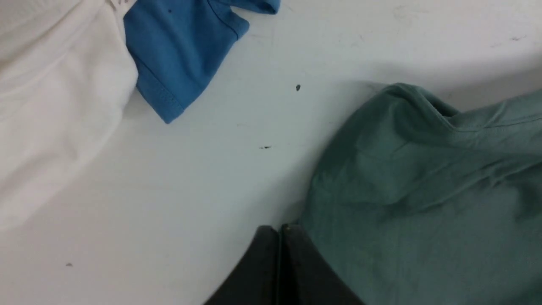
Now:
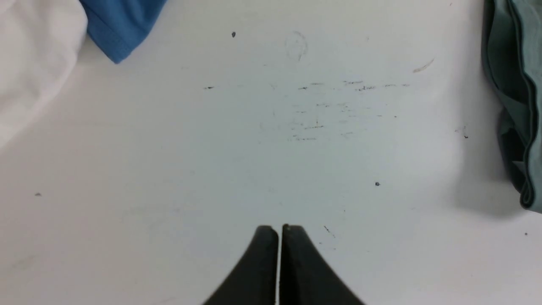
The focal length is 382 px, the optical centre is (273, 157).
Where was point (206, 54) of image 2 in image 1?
[265, 109]
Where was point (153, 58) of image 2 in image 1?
[206, 114]
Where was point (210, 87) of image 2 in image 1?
[266, 147]
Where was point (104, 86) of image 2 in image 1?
[150, 145]
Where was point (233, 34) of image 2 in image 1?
[297, 87]
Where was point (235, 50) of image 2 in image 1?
[298, 106]
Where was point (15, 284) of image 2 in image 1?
out of view
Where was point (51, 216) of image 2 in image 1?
[84, 289]
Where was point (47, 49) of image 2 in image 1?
[90, 108]
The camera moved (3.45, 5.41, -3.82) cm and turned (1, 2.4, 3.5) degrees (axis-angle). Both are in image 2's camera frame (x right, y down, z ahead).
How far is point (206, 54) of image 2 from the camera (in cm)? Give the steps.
Same point in image 1: (265, 109)
Lens distortion: small
Corrected for the turn = (265, 109) rotated by (-1, -2.4, -3.5) degrees = (246, 117)
Parallax in y = 117 - 54 = 63 px
Pixels from centre = 117 - 157 = -40 px
Depth = (focal length · move down - pixels from centre · move ahead) / parallax = (382 · 5.41 - (-40) · (-3.82)) / 63 = (2066.62 - 152.8) / 63 = 1913.82 / 63 = 30.4 cm
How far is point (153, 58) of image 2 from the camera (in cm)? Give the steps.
Same point in image 1: (206, 114)
Lens distortion: small
Corrected for the turn = (206, 114) rotated by (-1, -2.4, -3.5) degrees = (187, 125)
Parallax in y = 125 - 58 = 67 px
Pixels from centre = 125 - 157 = -32 px
Depth = (focal length · move down - pixels from centre · move ahead) / parallax = (382 · 5.41 - (-32) · (-3.82)) / 67 = (2066.62 - 122.24) / 67 = 1944.38 / 67 = 29.0 cm
